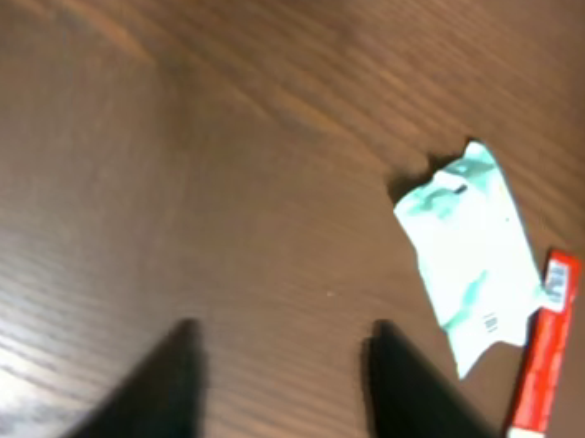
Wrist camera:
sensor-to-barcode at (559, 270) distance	38.7 centimeters.
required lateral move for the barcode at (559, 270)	Right.
